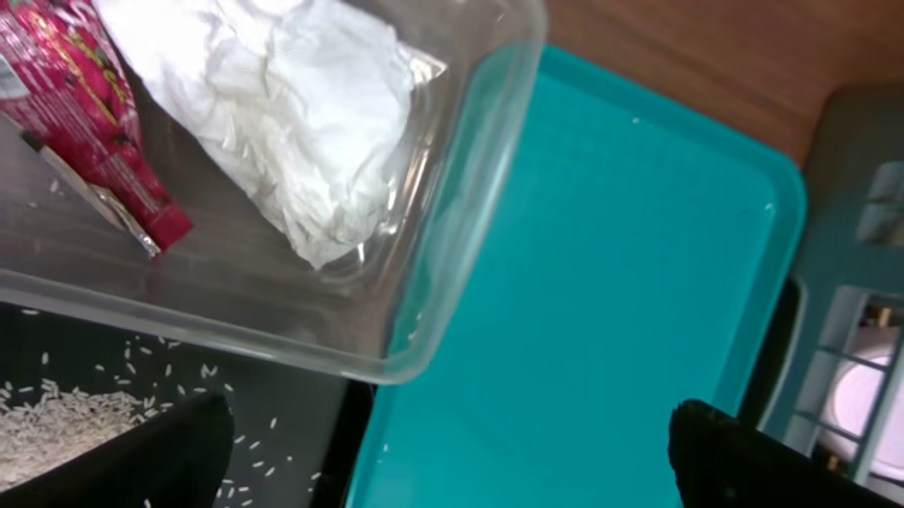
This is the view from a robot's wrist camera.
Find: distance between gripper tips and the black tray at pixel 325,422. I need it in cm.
Approx. 23.2 centimetres
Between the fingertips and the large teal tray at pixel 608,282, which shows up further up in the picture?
The large teal tray at pixel 608,282
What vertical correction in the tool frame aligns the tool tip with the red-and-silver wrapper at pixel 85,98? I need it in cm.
4.5 centimetres up
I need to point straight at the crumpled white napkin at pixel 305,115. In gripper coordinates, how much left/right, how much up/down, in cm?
7.5 centimetres to the left, 3.4 centimetres up
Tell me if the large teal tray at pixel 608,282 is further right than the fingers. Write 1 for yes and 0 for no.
1
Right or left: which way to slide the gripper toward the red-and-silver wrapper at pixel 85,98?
Left
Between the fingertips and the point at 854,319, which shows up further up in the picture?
The point at 854,319
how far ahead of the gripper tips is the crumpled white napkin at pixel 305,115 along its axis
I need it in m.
Approx. 0.170 metres
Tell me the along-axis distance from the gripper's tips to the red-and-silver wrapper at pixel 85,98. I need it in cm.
Approx. 14.8 centimetres
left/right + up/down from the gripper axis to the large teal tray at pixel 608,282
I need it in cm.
11.6 centimetres to the right, 9.8 centimetres down
